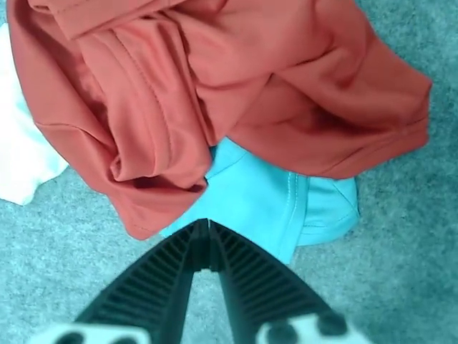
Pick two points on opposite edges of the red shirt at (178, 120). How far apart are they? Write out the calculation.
True span ~ 24.5 cm
Endpoints: (33, 120), (427, 120)
Apparent span = 427 - 33 = 394 px
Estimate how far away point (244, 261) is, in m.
0.10
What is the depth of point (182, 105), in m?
0.15
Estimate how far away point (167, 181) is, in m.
0.20
